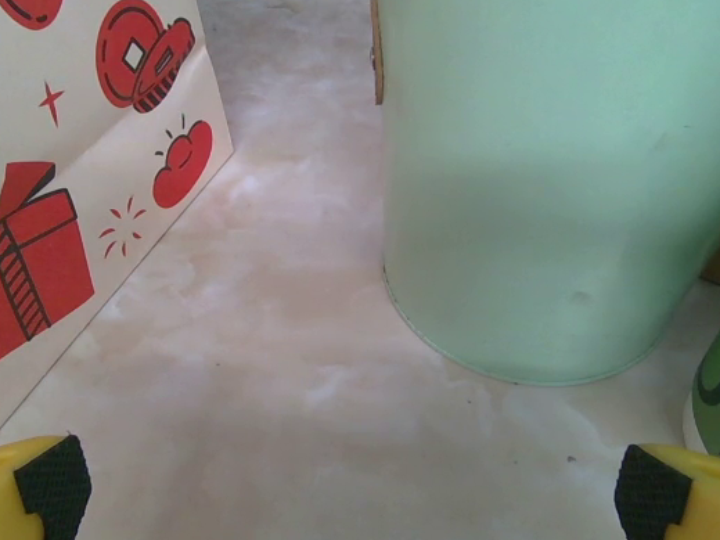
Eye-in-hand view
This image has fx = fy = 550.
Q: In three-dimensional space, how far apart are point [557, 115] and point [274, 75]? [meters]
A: 0.229 meters
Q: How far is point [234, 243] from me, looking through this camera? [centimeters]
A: 22.0 centimeters
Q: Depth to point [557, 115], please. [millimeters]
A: 102 millimeters
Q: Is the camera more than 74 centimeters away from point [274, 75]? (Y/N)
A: N
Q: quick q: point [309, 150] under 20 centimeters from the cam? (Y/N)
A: N
